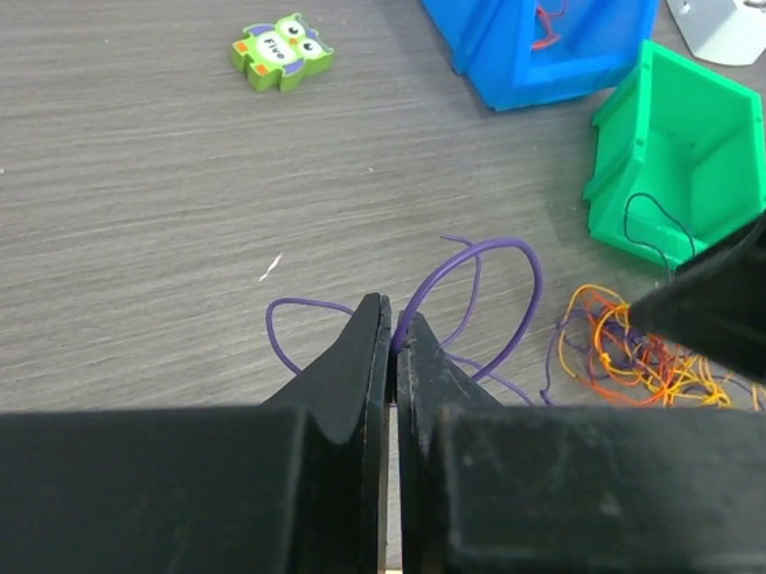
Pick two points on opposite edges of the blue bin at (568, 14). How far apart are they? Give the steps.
Physical span: about 19.6 cm
Edges: (430, 14), (655, 14)
Span in pixels = 655 - 430 = 225 px
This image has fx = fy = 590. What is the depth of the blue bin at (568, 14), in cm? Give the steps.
Distance from the camera = focal length * physical span / span in pixels = 590 * 19.6 / 225 = 51.4 cm
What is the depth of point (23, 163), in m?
0.373
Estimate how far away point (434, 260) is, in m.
0.431
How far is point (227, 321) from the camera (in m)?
0.366
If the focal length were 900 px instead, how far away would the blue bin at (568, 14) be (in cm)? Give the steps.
Distance from the camera = focal length * physical span / span in pixels = 900 * 19.6 / 225 = 78.4 cm
